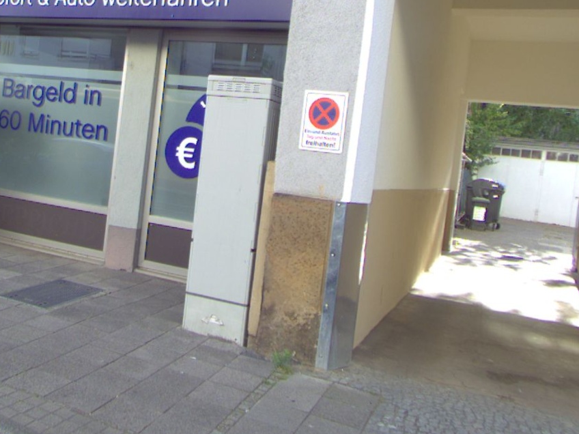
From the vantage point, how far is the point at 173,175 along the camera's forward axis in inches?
267

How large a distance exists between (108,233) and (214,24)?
7.55 feet

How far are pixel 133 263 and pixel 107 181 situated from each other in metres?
0.87

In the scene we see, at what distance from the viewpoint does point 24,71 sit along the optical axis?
747cm

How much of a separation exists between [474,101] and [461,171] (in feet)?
4.63

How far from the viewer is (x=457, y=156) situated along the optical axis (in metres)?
14.7

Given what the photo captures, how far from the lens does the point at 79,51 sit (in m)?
9.51

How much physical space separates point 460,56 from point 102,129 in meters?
7.27

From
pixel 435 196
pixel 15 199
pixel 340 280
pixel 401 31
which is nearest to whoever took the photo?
pixel 340 280

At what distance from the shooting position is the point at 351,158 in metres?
4.72

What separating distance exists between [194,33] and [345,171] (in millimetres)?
2641

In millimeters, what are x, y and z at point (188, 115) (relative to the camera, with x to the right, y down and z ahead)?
(-998, -958, 6571)

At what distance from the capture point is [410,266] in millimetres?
8413

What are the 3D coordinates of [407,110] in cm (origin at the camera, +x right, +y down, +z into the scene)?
(107, -98, 666)

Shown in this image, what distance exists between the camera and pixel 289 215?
4.80 m

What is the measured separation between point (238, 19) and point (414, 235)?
3.63m

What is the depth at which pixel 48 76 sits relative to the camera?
8.50 metres

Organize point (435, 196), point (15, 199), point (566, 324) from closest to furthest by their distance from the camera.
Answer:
point (15, 199) < point (566, 324) < point (435, 196)

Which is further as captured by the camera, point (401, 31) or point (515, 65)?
point (515, 65)

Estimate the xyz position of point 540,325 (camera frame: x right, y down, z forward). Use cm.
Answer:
(252, 106, 783)

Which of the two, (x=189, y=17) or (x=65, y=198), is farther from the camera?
(x=65, y=198)

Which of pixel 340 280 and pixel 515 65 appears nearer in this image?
pixel 340 280

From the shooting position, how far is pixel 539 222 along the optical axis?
1132 inches
